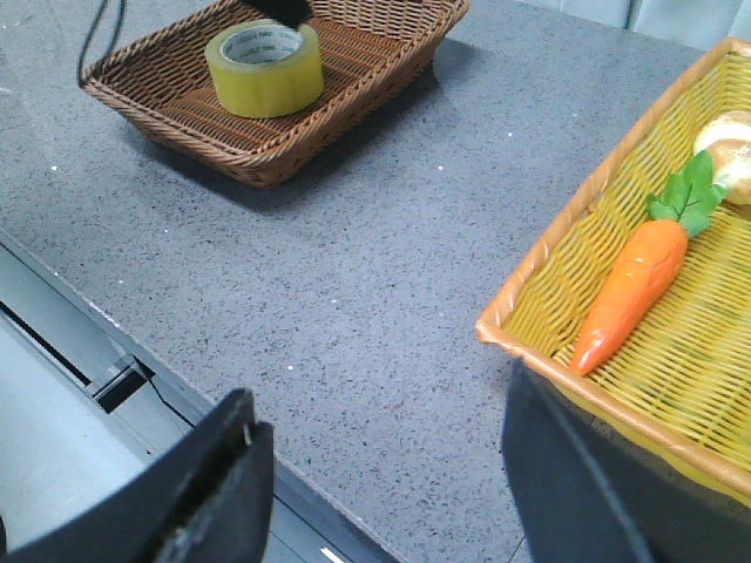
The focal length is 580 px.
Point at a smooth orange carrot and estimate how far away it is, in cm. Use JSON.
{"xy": [634, 286], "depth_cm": 37.9}
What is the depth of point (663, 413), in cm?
35.1
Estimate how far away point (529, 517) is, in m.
0.10
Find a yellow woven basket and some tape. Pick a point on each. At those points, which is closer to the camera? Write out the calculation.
Yellow woven basket: at (553, 293), depth ~ 37.0 cm
Tape: at (264, 67), depth ~ 53.2 cm
Depths: 37.0 < 53.2
Closer: yellow woven basket
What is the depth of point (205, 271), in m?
0.46
